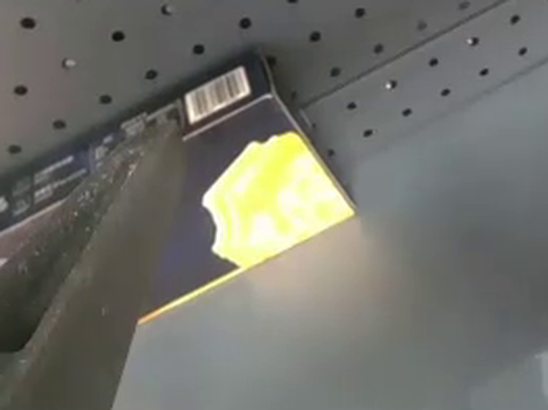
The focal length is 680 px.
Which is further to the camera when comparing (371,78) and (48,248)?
(371,78)

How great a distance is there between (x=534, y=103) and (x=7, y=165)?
275 millimetres

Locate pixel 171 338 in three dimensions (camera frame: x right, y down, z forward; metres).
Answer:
(-0.054, 0.073, 0.396)

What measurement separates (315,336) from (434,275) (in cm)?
6.8

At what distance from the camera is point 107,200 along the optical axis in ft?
0.344

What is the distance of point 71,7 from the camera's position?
304mm

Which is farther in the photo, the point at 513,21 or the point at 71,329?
the point at 513,21

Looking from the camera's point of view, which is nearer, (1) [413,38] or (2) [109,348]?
(2) [109,348]

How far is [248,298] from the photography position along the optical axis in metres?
0.388

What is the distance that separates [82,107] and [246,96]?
8.1 centimetres

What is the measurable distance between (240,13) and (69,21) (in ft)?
0.239

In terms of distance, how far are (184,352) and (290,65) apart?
0.164m

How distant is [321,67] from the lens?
1.176 ft

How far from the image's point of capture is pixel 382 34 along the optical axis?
1.151ft

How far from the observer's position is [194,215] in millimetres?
357

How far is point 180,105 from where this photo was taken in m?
0.334

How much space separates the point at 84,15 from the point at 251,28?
2.87 inches

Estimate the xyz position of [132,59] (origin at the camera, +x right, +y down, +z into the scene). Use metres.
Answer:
(-0.063, -0.067, 0.331)

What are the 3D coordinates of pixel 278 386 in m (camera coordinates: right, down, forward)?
(0.003, 0.090, 0.351)

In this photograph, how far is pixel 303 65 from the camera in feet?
1.165

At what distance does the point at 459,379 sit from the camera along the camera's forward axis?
0.309 m
